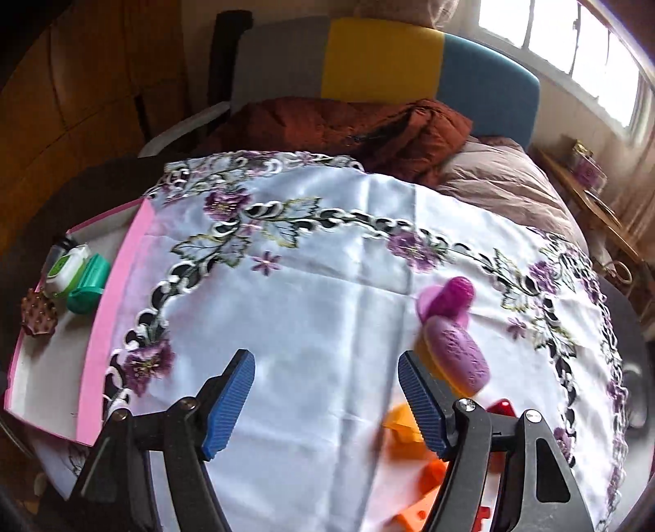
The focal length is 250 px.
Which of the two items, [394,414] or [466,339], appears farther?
[466,339]

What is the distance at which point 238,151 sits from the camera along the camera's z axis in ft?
1.127

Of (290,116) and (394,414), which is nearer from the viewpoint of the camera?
(394,414)

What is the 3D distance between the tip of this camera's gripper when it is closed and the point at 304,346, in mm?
63

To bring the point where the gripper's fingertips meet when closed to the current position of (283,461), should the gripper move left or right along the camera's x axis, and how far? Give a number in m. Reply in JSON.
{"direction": "left", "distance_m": 0.030}

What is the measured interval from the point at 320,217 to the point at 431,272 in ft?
0.445

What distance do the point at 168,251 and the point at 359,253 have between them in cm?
20.7

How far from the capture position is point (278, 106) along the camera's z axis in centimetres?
59.0

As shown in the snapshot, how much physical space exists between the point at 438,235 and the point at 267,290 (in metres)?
0.207

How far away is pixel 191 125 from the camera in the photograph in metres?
0.631

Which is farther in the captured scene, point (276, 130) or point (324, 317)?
point (276, 130)

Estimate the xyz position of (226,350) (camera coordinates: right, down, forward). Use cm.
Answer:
(-7.7, 4.9, 18.0)

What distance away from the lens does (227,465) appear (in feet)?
0.423

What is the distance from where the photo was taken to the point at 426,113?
46.5 cm

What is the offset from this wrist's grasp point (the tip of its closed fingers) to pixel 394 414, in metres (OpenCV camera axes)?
(0.045, 0.048, 0.018)

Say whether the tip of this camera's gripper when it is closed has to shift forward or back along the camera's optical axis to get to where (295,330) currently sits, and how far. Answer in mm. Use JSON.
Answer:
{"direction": "forward", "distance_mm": 67}

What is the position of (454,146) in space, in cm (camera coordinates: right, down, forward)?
(30.4, -33.2, 47.2)

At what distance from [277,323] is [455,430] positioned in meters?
0.158

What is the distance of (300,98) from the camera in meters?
0.623

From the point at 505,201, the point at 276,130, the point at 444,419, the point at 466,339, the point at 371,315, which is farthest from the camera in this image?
the point at 276,130

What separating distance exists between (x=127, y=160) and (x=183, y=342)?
0.598 m

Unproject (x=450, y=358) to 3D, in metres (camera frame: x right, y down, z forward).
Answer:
(0.094, 0.054, 0.167)

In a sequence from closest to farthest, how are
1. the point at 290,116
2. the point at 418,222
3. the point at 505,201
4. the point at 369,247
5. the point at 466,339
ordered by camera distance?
the point at 466,339, the point at 369,247, the point at 418,222, the point at 505,201, the point at 290,116

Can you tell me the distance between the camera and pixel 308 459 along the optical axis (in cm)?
13.9

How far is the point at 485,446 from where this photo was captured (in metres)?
0.049

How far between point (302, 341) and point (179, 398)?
4.25 inches

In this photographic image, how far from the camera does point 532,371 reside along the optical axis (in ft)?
0.589
